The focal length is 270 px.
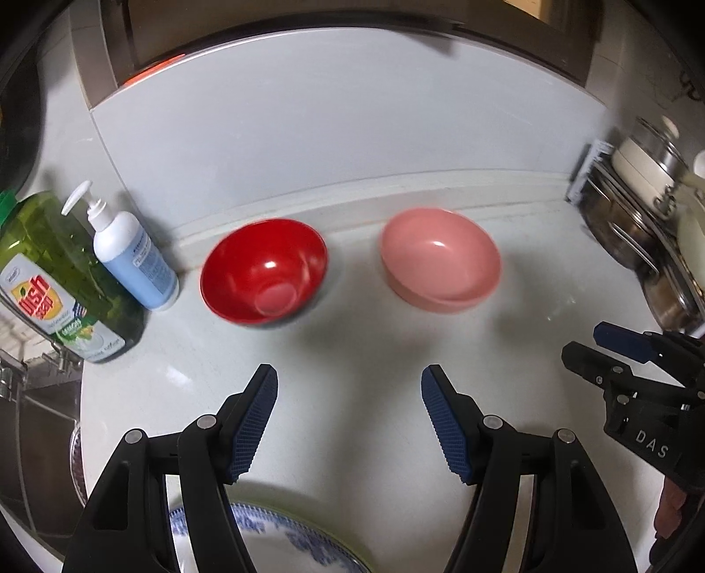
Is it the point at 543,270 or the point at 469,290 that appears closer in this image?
the point at 469,290

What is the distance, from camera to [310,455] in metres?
0.192

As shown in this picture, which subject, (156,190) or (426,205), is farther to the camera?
(426,205)

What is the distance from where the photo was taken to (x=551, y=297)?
0.889 ft

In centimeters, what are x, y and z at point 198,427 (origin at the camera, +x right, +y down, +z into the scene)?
(-4.7, 4.0, 6.7)

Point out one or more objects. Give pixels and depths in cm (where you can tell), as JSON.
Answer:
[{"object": "blue-patterned plate", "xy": [286, 542]}, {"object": "red bowl", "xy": [264, 273], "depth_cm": 26.5}, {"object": "green dish soap bottle", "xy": [57, 277]}, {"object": "sink", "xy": [39, 396]}, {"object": "white counter", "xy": [374, 344], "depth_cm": 24.6}, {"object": "pink bowl", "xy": [440, 260], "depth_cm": 28.1}]

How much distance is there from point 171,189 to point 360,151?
8.05 inches

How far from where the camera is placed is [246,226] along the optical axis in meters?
0.245

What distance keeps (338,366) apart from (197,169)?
236 millimetres

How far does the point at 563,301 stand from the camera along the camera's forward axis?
0.267 metres

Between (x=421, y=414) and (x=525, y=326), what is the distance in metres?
0.155

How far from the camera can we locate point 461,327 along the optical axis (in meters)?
0.253

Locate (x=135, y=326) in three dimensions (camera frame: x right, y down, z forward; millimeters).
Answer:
(-245, 31, 239)

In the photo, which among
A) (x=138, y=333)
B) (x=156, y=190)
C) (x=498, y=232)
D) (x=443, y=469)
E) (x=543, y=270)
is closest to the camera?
(x=443, y=469)

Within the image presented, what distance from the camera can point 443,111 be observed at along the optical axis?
0.232 meters

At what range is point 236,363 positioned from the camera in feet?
0.773

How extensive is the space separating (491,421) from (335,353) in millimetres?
180

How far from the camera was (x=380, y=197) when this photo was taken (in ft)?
0.988
